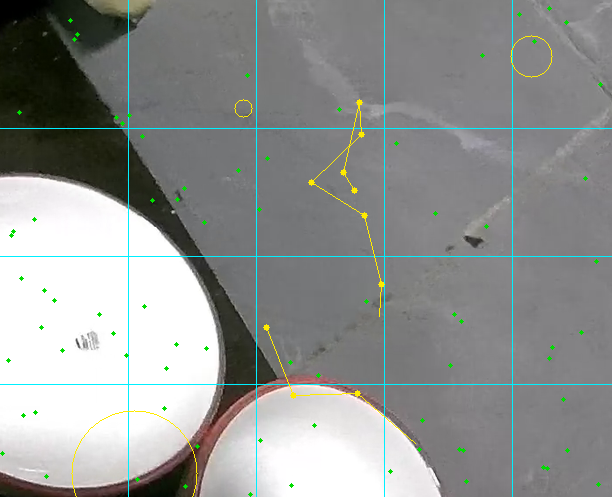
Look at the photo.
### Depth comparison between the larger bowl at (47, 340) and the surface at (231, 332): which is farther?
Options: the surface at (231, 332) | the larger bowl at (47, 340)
the surface at (231, 332)

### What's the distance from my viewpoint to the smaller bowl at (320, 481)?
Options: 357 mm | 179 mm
179 mm

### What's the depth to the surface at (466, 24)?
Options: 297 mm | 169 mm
169 mm

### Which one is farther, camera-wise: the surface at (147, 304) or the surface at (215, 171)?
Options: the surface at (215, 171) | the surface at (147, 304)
the surface at (215, 171)

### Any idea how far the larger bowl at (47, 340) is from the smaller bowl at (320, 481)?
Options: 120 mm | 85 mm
85 mm

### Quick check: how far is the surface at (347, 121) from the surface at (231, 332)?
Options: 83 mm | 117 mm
83 mm

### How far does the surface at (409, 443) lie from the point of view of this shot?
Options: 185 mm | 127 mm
185 mm

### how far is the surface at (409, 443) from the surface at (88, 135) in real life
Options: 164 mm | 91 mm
164 mm

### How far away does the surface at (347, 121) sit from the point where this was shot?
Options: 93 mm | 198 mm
198 mm

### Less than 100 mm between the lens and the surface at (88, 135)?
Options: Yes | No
No

